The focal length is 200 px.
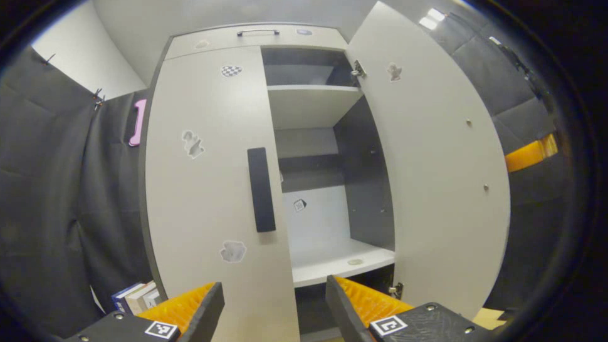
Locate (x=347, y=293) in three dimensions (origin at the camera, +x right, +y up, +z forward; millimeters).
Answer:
(32, -87, 104)

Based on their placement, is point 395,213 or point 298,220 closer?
point 395,213

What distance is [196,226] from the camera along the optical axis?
0.299 metres

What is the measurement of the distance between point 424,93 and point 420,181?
0.182m

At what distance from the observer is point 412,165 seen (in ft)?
1.191

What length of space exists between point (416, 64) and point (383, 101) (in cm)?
15.2

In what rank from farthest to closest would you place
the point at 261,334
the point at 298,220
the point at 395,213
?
the point at 298,220
the point at 395,213
the point at 261,334

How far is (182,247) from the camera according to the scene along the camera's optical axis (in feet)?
0.930

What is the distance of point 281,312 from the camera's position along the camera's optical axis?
30.0 centimetres

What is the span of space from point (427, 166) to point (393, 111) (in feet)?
0.506

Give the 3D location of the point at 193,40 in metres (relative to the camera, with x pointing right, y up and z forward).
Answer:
(-0.277, 0.426, 0.381)

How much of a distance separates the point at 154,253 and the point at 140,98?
741mm

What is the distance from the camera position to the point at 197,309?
0.076 meters

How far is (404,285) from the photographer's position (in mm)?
357

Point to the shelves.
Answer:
(341,260)

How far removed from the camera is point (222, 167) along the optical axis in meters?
0.331

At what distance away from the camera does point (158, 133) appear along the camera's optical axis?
314 millimetres

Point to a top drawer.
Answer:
(257, 32)
